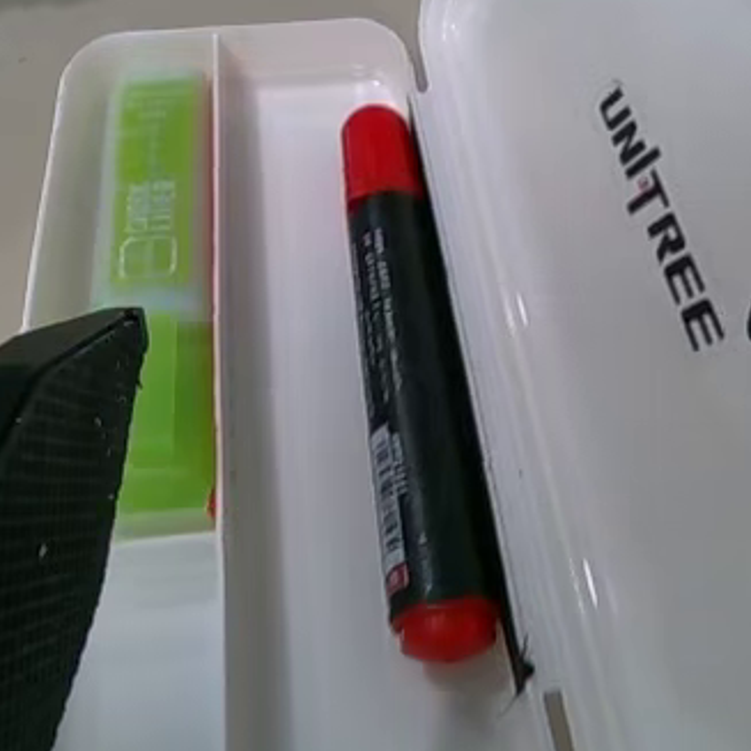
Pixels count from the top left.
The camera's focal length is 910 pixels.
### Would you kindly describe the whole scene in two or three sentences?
An open white plastic case is divided into compartments, with a black and red marker in one and a bright green item in a clear-looking package in another. The lid on the right has "UNITREE" printed on it in dark letters. A dark, ridged gripper finger reaches in from the left, and a plain greyish-brown surface is visible behind the case.

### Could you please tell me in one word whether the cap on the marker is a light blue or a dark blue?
Red

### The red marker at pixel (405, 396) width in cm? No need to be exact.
2 cm

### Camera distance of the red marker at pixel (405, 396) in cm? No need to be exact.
17 cm

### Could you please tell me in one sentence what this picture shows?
It shows an open white plastic case holding a black marker with red ends and a bright green item, with a dark gripper finger at the left edge.

